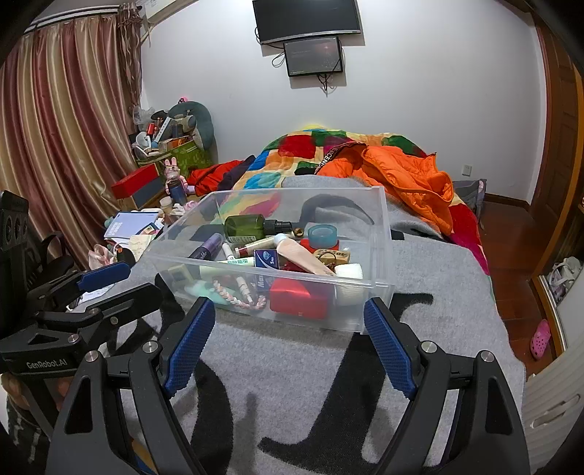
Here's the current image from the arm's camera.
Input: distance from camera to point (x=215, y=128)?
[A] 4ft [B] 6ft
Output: B
